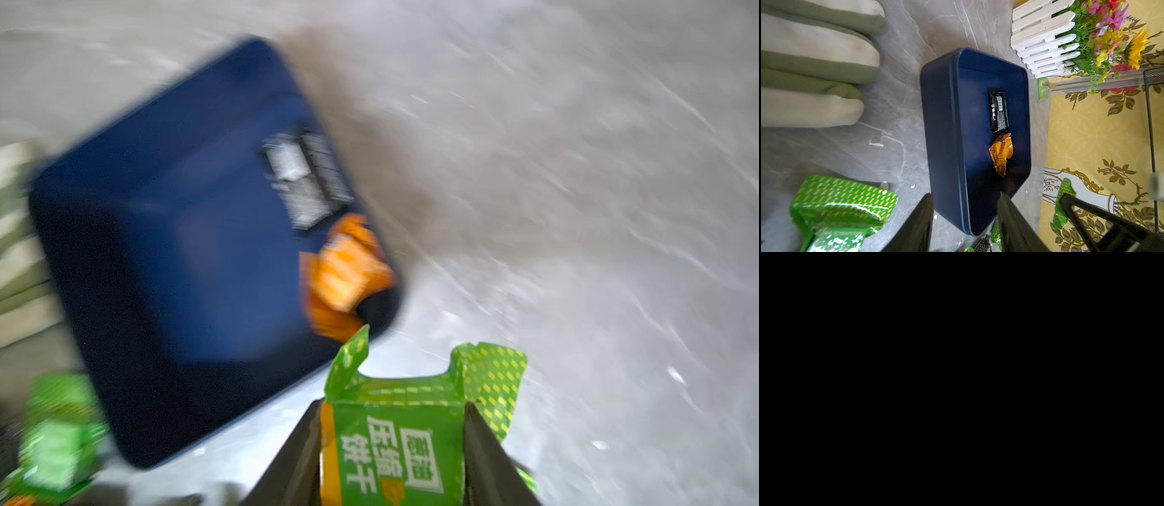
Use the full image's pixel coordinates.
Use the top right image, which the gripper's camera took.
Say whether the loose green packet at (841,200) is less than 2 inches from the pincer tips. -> No
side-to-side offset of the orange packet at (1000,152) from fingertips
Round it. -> Looks like 3 inches right.
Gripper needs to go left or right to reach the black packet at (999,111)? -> Pretty sure it's right.
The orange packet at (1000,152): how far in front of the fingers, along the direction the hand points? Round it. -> 5 inches or so.
